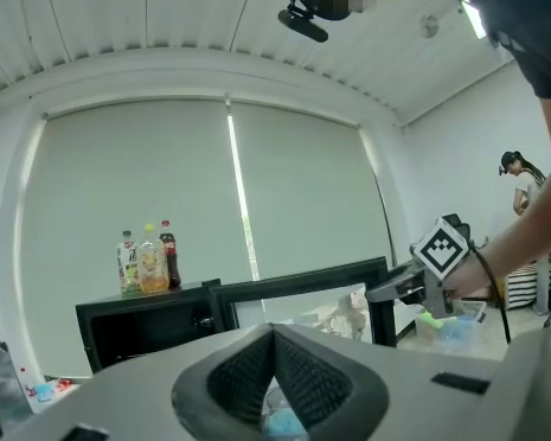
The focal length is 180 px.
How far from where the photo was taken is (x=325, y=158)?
1793 millimetres

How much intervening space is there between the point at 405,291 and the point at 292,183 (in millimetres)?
1352

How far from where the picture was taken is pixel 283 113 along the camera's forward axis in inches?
68.28

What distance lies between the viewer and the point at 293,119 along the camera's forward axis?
176.5 cm

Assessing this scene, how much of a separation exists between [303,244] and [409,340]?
151.7 centimetres

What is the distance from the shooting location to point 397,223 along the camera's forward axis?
1922 millimetres

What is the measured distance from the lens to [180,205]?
3.704 feet

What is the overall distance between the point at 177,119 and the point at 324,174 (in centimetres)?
140.8

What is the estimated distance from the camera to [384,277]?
303mm

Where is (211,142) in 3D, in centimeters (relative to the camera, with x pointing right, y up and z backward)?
(-50.4, 62.8, -133.6)

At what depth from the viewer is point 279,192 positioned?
1460 millimetres

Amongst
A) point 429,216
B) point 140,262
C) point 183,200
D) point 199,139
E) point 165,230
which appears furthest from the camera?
point 429,216

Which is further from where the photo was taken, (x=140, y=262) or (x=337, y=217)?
(x=337, y=217)

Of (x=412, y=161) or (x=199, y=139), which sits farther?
(x=412, y=161)

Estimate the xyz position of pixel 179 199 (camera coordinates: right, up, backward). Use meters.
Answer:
(-0.653, 0.150, -1.133)

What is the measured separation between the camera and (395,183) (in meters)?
1.925

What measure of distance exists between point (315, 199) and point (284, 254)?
1.929 feet

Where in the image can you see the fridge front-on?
(147, 326)
